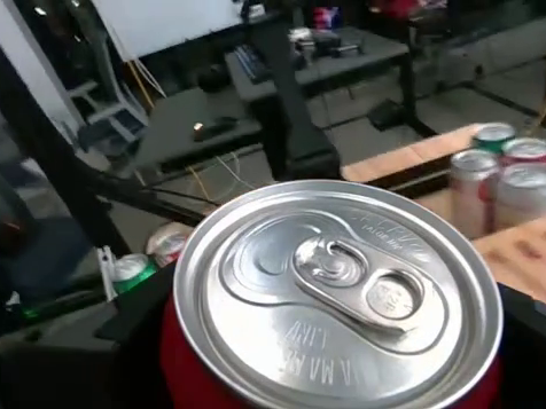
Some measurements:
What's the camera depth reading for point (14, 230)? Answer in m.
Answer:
Approximately 1.62 m.
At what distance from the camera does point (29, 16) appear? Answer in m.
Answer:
Approximately 2.74 m.
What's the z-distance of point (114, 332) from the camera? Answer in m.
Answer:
Approximately 0.06 m.
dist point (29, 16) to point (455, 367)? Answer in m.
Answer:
Approximately 3.53 m.
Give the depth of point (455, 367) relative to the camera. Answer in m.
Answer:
Approximately 0.06 m.
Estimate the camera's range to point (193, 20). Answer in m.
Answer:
Approximately 2.79 m.
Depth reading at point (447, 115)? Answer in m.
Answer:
Approximately 2.62 m.
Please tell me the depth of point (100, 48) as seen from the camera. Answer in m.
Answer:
Approximately 2.75 m.
